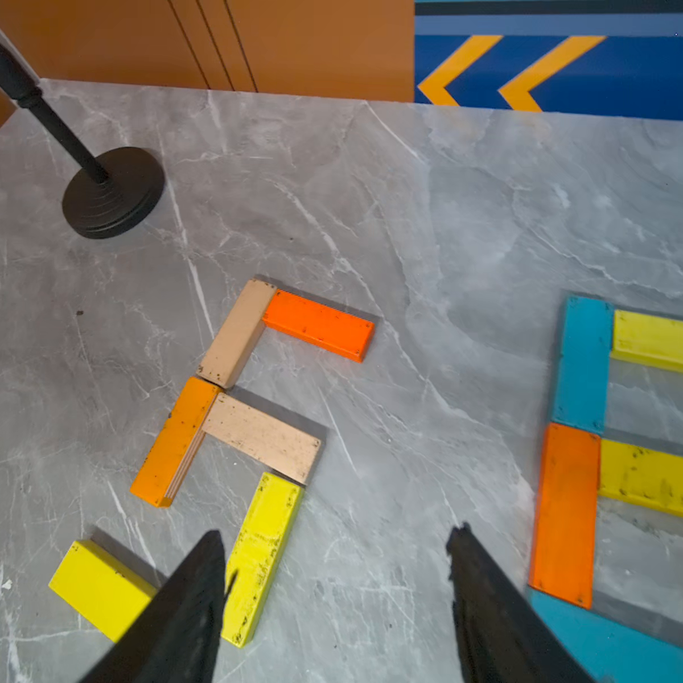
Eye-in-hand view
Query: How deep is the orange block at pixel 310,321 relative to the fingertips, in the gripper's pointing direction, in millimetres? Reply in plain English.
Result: Looking down the gripper's axis, the fingertips are behind the orange block at pixel 310,321 by 215 millimetres.
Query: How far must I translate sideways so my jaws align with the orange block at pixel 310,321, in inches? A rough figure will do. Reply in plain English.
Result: The side-to-side move that centers the gripper on the orange block at pixel 310,321 is 1 inch to the left.
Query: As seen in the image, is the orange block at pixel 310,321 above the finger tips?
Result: Yes.
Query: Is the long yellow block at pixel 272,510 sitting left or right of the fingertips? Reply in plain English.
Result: Horizontally, the long yellow block at pixel 272,510 is offset from the gripper to the left.
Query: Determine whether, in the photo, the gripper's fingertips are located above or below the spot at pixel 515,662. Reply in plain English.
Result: In the photo, the gripper's fingertips are above the spot at pixel 515,662.
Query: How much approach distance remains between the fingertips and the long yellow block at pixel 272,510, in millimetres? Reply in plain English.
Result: Along the gripper's pointing direction, the long yellow block at pixel 272,510 lies ahead of the fingertips by 114 millimetres.
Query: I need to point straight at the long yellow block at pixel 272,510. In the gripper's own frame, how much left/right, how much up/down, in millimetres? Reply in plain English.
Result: To center the long yellow block at pixel 272,510 on the tool axis, the gripper moves 45 millimetres to the left and 122 millimetres down.
